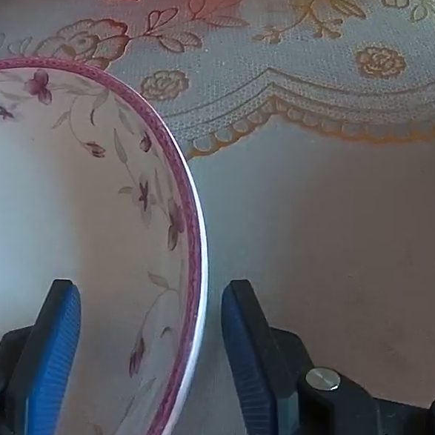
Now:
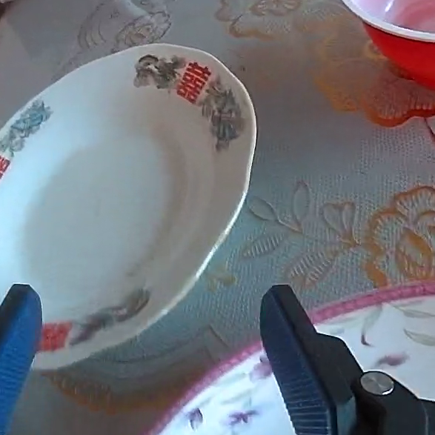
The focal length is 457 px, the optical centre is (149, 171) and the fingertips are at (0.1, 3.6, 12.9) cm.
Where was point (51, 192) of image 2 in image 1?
out of view
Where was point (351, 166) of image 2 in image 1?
[39, 19]
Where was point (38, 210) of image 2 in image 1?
out of view
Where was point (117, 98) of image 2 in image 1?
out of view
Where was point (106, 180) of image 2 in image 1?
out of view
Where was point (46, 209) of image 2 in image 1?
out of view
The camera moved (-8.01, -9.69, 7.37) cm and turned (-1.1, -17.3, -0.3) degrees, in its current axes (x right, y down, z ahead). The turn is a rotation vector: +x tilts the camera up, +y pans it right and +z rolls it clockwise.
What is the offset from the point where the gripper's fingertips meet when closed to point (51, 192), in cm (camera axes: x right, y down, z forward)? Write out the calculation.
Match in image 1: out of view, so can't triangulate
Estimated depth ≈ 28.3 cm
Right of the camera = (x − centre x) × depth / focal length = (51 − 149) × 28.3 / 457 = -6.1 cm
Down from the camera = (y − centre y) × depth / focal length = (192 − 171) × 28.3 / 457 = 1.3 cm
From the fingertips = (right, down, depth) − fingertips = (-6.1, 1.3, 28.3) − (0.1, 3.6, 12.9) = (-6.2, -2.3, 15.4) cm
Would the fingertips close on that exact spot? no
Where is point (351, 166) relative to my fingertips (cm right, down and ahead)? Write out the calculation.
Match in image 1: (39, 19)
Lens distortion: too large to triangulate
Estimated depth ≈ 19.8 cm
Right of the camera ≈ 9.4 cm
Down from the camera ≈ -0.2 cm
From the fingertips = (right, down, depth) − fingertips = (9.4, -0.2, 19.8) − (0.1, 3.6, 12.9) = (9.3, -3.8, 6.9) cm
Would the fingertips close on that exact spot? no
